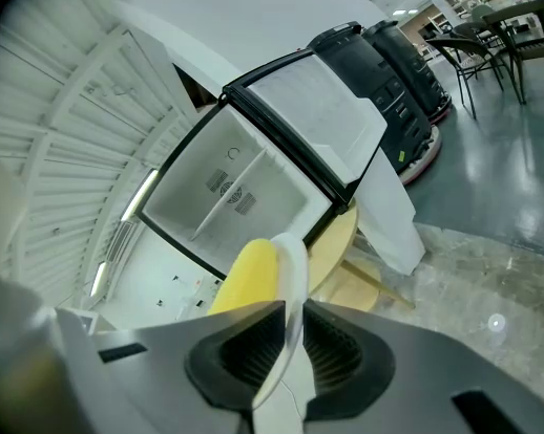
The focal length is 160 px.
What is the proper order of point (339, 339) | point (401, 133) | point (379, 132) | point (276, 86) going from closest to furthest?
point (339, 339) → point (276, 86) → point (379, 132) → point (401, 133)

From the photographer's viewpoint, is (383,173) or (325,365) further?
(383,173)

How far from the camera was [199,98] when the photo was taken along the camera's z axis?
7.974 feet

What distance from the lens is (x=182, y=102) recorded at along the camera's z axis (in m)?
2.110

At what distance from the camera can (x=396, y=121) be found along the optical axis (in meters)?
0.682

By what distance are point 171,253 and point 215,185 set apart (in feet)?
12.938

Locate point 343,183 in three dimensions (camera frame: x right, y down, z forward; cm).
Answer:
(20.6, -9.9, 42.7)

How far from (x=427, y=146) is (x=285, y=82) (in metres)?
0.998

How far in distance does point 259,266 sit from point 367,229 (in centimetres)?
76.1

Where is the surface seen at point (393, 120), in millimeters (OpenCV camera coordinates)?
(672, -581, 680)

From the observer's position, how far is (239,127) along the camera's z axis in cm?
45.6

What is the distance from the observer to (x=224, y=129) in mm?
487

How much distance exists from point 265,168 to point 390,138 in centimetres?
73.2

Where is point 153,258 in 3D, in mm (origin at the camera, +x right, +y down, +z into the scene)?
(-3082, 1010, 3635)

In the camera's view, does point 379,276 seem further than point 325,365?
Yes

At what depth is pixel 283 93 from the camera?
390 millimetres

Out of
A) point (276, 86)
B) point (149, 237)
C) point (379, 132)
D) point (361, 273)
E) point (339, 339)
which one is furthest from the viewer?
point (149, 237)

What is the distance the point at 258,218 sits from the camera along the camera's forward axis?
66.9 centimetres

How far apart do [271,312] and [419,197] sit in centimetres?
102.5

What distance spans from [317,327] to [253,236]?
0.605 m

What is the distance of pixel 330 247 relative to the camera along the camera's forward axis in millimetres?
415

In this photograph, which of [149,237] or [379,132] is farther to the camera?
[149,237]

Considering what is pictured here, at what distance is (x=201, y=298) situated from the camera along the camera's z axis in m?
3.824
